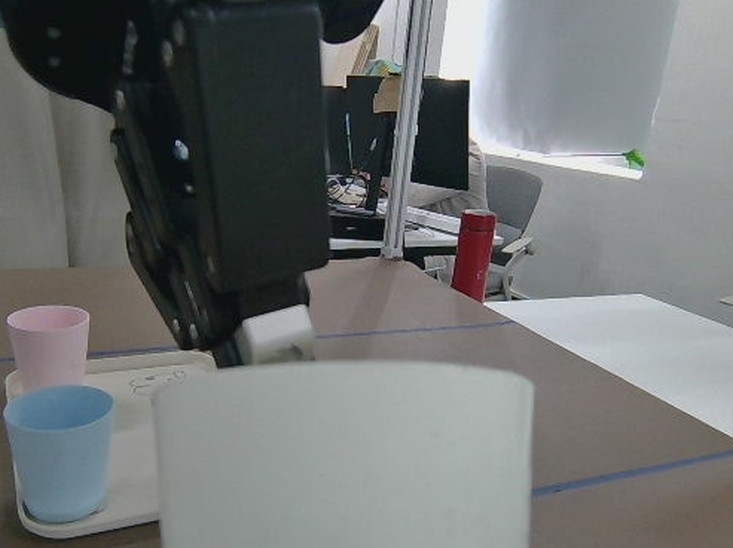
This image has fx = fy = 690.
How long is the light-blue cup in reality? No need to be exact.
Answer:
I'd say 4 inches.
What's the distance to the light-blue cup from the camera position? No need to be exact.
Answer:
Roughly 19 inches.
